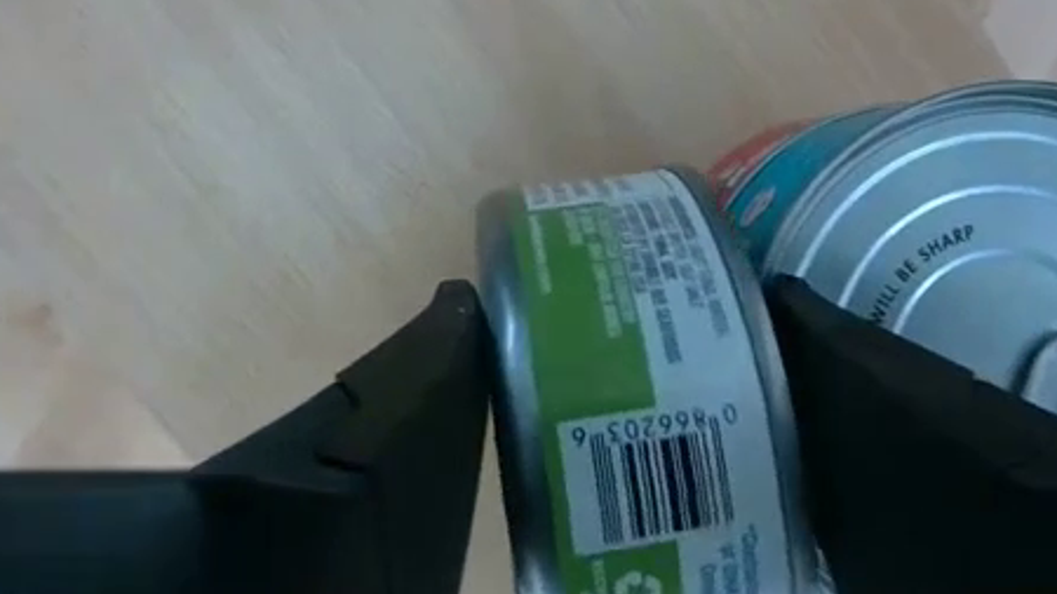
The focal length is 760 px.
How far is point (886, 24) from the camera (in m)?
0.174
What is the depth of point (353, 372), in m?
0.077
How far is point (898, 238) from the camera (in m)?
0.110
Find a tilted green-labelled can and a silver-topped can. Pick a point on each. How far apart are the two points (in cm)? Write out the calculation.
Tilted green-labelled can: pixel (635, 383), depth ≈ 8.4 cm
Silver-topped can: pixel (1029, 268), depth ≈ 11.3 cm
Offset in the image plane ≈ 6.3 cm
Depth offset = 11.3 − 8.4 = 2.9 cm
Straight-line distance = √(offset in the image plane² + depth offset²) = √(6.3² + 2.9²) = 6.9 cm
